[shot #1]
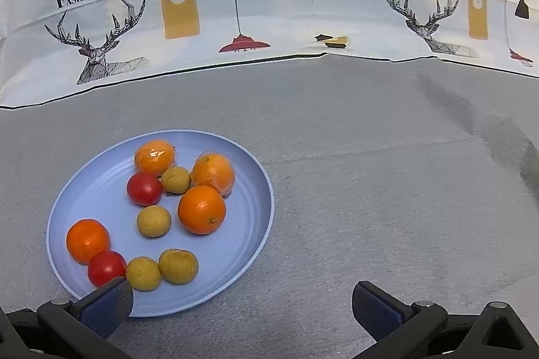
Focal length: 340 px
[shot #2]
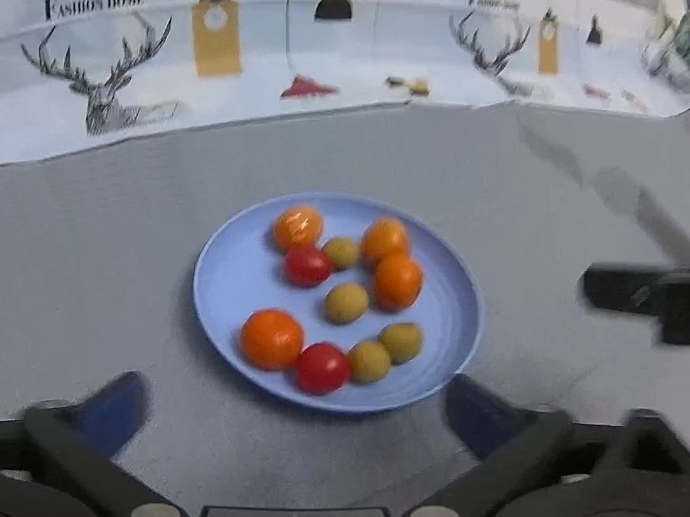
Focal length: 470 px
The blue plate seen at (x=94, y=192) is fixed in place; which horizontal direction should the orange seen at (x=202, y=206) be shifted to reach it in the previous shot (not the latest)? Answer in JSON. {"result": "left"}
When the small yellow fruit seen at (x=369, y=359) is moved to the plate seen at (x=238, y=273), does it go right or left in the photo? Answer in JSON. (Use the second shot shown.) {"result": "left"}
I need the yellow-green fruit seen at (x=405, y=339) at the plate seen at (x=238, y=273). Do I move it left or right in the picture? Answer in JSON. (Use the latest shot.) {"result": "left"}
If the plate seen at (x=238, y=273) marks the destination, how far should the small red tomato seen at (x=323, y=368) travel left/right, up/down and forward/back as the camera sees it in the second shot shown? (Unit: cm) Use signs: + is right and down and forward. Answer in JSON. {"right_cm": -5.8, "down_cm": -5.4, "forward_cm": 7.1}
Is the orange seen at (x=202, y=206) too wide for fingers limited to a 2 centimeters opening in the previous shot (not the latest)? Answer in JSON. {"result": true}
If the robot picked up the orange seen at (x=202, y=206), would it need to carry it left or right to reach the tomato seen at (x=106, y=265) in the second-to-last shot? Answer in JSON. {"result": "left"}
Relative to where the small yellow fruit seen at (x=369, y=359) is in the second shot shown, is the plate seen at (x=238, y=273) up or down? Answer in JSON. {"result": "up"}
